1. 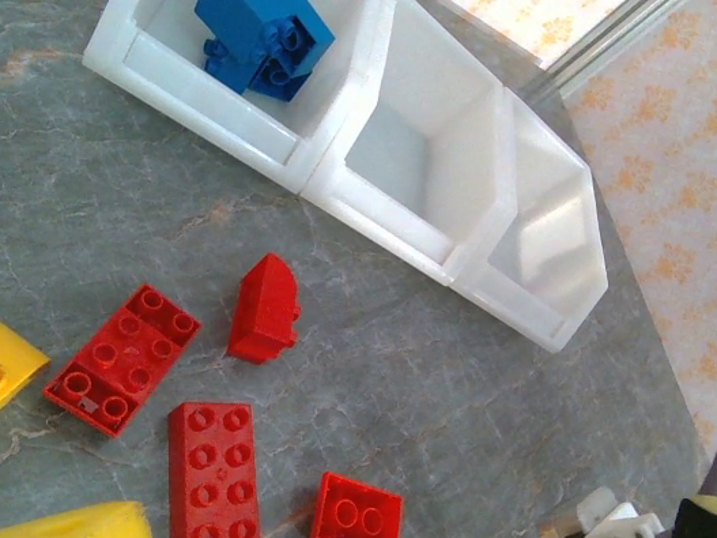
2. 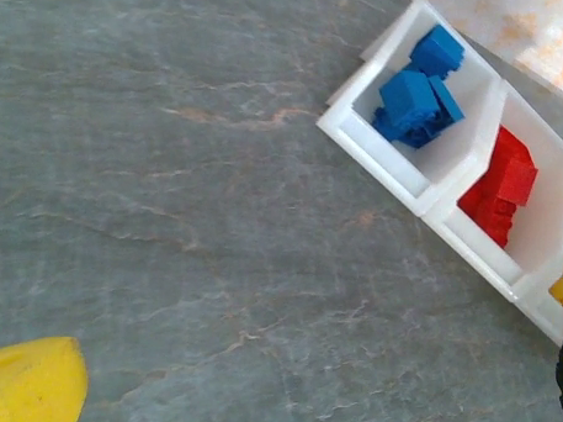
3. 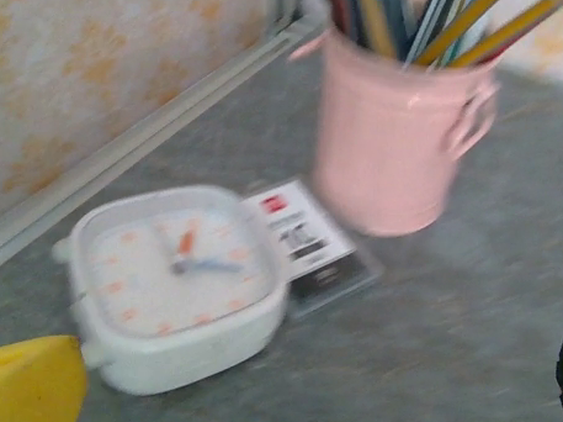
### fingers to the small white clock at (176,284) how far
Approximately 14.4 cm

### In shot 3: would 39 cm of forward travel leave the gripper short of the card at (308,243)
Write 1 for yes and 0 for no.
0

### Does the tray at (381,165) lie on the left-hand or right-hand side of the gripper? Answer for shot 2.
Right

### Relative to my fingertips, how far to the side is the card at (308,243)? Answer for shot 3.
0.6 cm to the left

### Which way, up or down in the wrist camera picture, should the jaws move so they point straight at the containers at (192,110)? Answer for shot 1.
Up

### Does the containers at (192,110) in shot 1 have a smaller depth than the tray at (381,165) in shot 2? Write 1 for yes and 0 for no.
1

